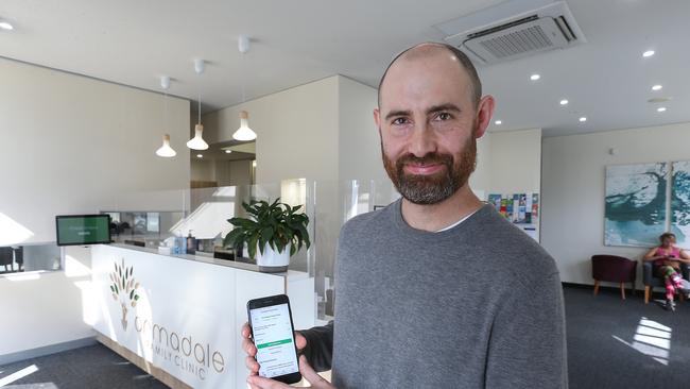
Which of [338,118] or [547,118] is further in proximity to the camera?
[547,118]

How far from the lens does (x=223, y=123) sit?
6.06 metres

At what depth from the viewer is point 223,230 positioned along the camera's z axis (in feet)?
9.45

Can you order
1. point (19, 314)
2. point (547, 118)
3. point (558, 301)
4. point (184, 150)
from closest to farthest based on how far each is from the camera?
point (558, 301)
point (19, 314)
point (184, 150)
point (547, 118)

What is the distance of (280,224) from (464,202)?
159 cm

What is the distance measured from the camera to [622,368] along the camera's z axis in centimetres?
371

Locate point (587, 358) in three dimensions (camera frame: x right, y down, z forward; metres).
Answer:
(2.65, 1.79, 3.95)

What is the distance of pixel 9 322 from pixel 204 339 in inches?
109

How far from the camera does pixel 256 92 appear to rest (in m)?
5.13

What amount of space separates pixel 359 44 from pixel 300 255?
218cm

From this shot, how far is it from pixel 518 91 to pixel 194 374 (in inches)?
194

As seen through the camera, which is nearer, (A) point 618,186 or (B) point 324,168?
(B) point 324,168

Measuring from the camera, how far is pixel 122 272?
3.70 metres

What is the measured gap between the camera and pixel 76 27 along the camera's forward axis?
315 centimetres

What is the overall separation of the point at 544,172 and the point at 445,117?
28.7ft

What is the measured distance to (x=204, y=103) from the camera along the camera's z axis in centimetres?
565

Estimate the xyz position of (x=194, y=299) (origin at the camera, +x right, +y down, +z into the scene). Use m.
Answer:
(-1.14, 0.80, 2.76)

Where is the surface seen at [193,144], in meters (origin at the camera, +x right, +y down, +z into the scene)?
(-1.69, -0.56, 4.05)

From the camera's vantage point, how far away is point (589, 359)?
3.92 metres

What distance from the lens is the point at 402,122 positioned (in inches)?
28.8

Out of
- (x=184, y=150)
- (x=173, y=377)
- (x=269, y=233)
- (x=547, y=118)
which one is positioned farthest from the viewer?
(x=547, y=118)

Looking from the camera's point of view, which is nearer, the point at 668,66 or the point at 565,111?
the point at 668,66

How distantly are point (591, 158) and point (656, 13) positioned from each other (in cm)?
548
